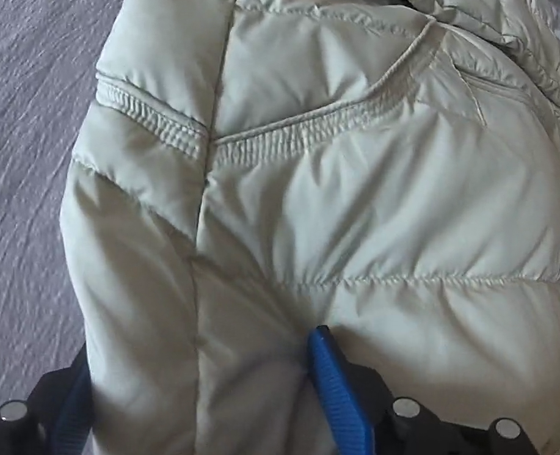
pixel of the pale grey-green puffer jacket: (336, 187)
